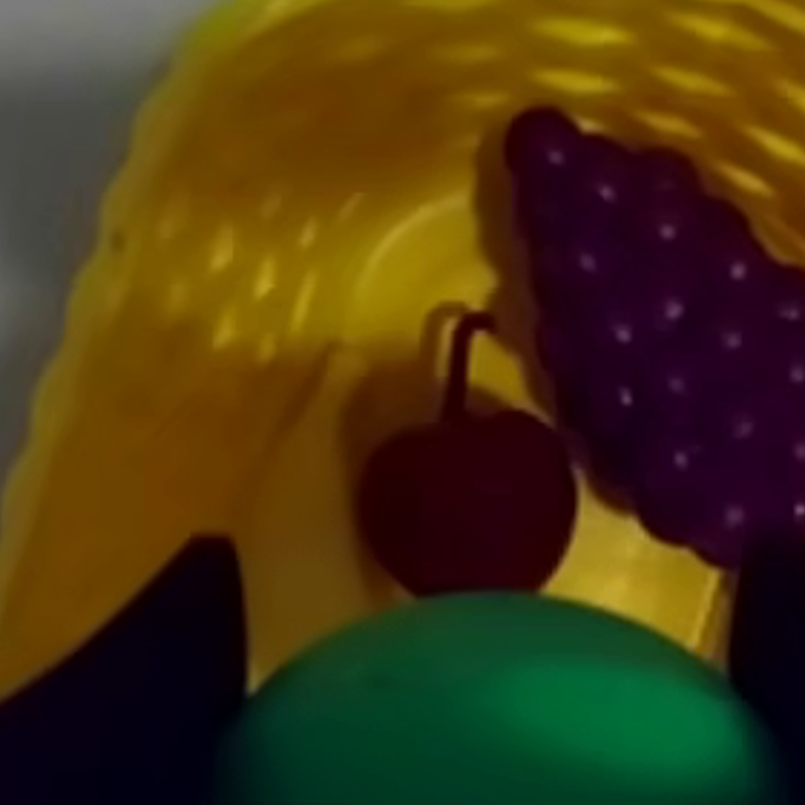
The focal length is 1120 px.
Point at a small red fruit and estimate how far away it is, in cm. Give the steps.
Location: (467, 498)
Opposite edges: (410, 431), (572, 541)
Size in the image = √((572 − 410)² + (541 − 431)²) = 196 px
True size ≈ 4.8 cm
Distance from the camera = focal length × true size / size in the image = 1120 × 4.8 / 196 = 27.4 cm
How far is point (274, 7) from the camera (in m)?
0.21
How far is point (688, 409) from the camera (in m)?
0.26
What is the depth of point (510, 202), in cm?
27.6
